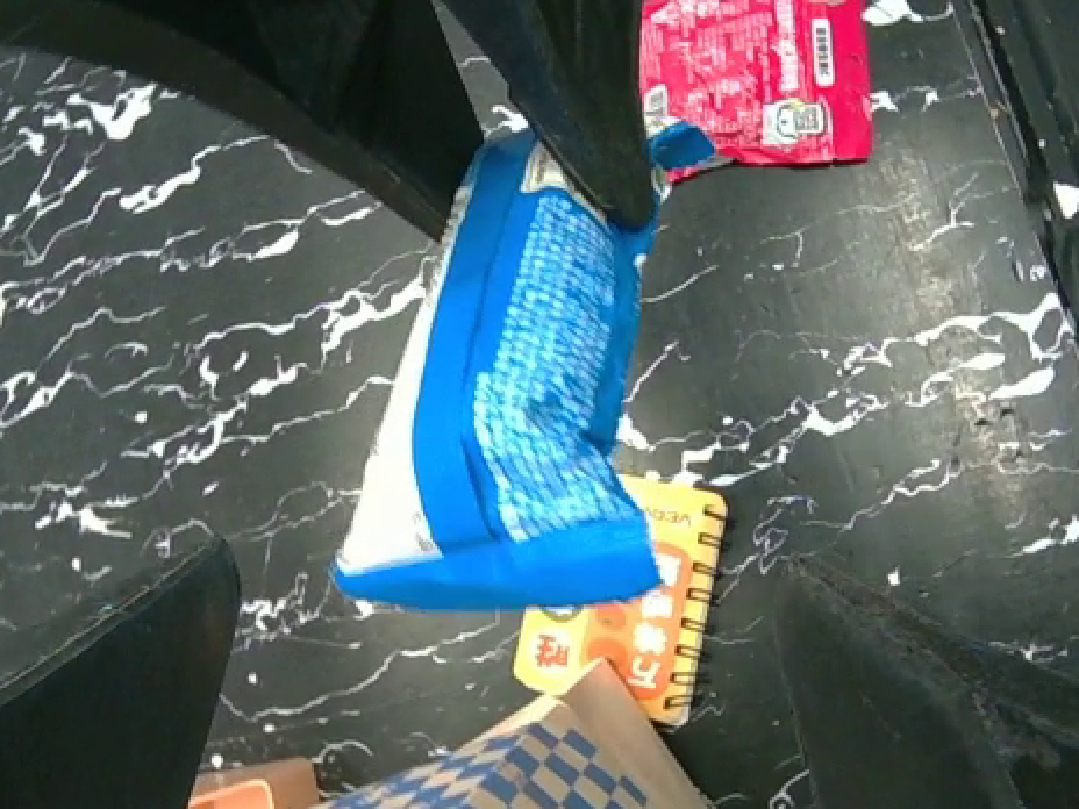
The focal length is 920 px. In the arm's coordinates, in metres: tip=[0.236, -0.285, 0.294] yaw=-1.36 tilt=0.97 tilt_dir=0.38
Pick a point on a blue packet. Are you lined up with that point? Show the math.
Blue packet: pixel (496, 507)
Spot straight below the gripper: (506, 576)
Error right in the picture ≈ -0.001 m
Error up in the picture ≈ 0.011 m
Picture right, in the arm's axes = (cos(yaw), sin(yaw)) = (cos(-1.36), sin(-1.36)) = (0.209, -0.978)
Picture up, in the arm's axes = (-sin(yaw), cos(yaw)) = (0.978, 0.209)
Move = error right × picture right + error up × picture up = -0.001 × (0.209, -0.978) + 0.011 × (0.978, 0.209) = (0.011, 0.003) m
New position = tip + move = (0.236, -0.285) + (0.011, 0.003) = (0.247, -0.282) m
Distance to move = √(0.011² + 0.003²) = 0.011 m
Lined up (within 0.02 m)? 0.011 < 0.02, so yes
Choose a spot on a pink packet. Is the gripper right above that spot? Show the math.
Pink packet: pixel (759, 61)
Spot straight below the gripper: (506, 576)
Error right in the picture ≈ 0.048 m
Error up in the picture ≈ 0.221 m
Picture right, in the arm's axes = (cos(yaw), sin(yaw)) = (cos(-1.36), sin(-1.36)) = (0.209, -0.978)
Picture up, in the arm's axes = (-sin(yaw), cos(yaw)) = (0.978, 0.209)
Move = error right × picture right + error up × picture up = 0.048 × (0.209, -0.978) + 0.221 × (0.978, 0.209) = (0.226, -0.001) m
New position = tip + move = (0.236, -0.285) + (0.226, -0.001) = (0.462, -0.286) m
Distance to move = √(0.226² + (-0.001)²) = 0.226 m
Lined up (within 0.02 m)? 0.226 ≥ 0.02, so no
